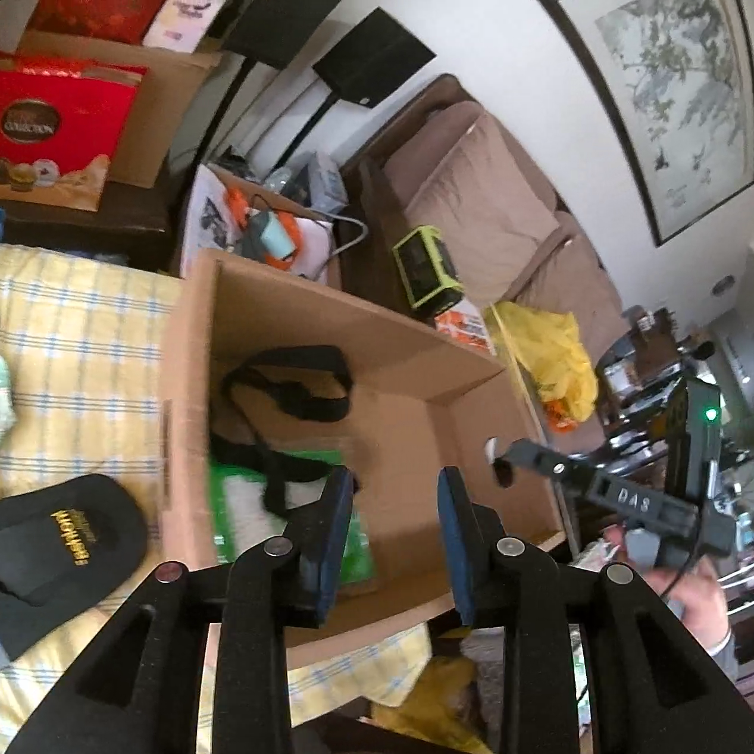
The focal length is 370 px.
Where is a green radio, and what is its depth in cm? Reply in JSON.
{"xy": [428, 272], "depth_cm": 60.0}
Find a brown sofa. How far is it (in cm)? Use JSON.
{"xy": [488, 203], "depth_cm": 87.6}
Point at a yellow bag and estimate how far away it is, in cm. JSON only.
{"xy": [552, 351], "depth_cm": 109.7}
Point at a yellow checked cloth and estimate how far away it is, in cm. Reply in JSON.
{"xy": [83, 333], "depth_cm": 21.2}
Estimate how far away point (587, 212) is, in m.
1.369
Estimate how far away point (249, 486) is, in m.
0.257
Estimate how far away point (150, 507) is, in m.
0.206
